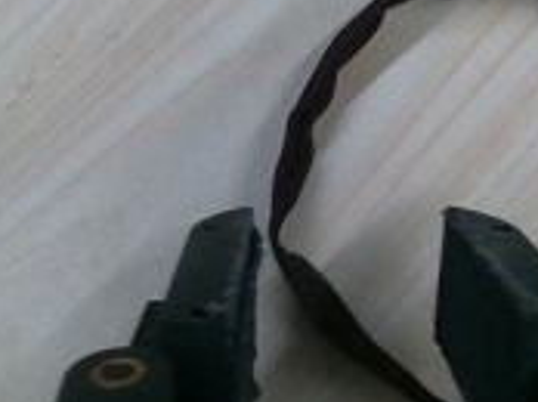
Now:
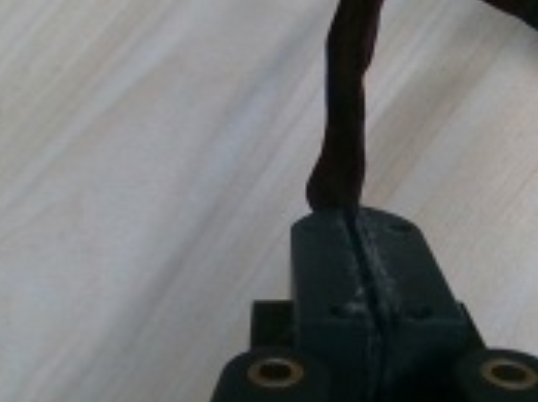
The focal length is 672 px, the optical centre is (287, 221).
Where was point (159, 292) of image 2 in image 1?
hidden
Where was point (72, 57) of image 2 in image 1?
[135, 20]
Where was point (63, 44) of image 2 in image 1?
[124, 2]
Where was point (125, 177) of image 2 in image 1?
[189, 191]
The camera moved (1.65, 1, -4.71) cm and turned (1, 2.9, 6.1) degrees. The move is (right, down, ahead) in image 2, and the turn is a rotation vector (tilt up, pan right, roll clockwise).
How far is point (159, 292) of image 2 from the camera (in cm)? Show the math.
In image 1: hidden, so can't triangulate
Depth by eye ≈ 16.7 cm
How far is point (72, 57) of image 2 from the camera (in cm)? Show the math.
In image 1: (135, 20)
Lens distortion: small
Corrected for the turn = (135, 20) rotated by (-1, -2.9, -6.1) degrees = (80, 49)
Shift in x = 80 − 72 = 8 px, too small to triangulate
Depth by eye ≈ 17.9 cm
